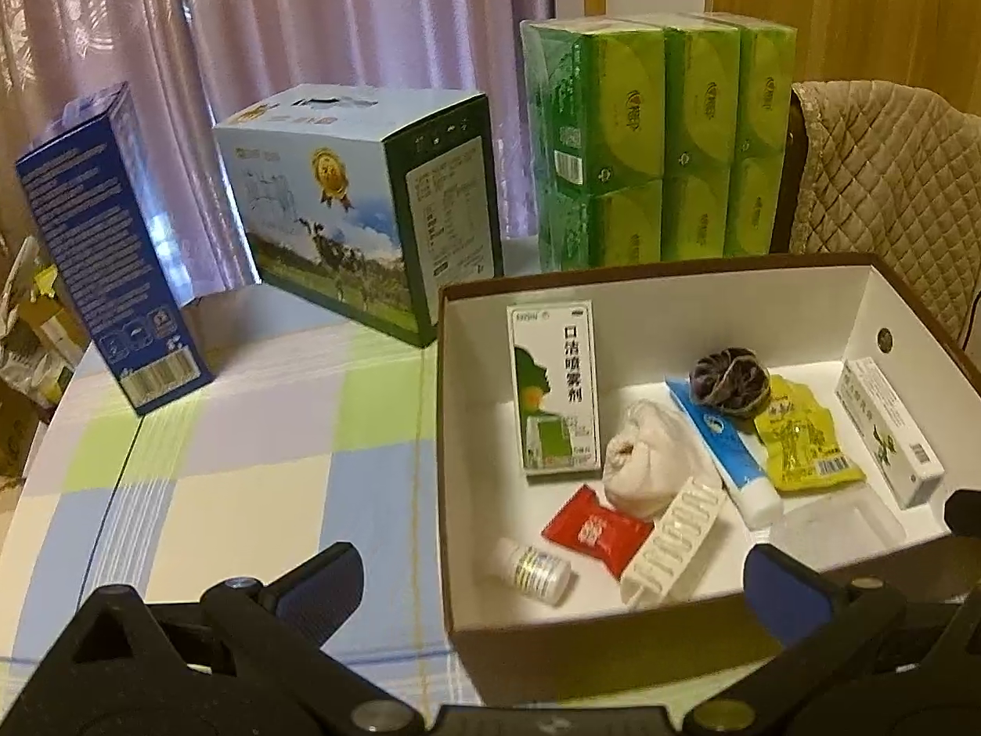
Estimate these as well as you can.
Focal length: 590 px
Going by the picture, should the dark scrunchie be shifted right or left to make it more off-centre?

Right.

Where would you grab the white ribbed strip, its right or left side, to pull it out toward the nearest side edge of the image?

Right.

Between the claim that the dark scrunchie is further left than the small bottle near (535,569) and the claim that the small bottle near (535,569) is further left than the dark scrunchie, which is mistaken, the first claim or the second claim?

The first claim.

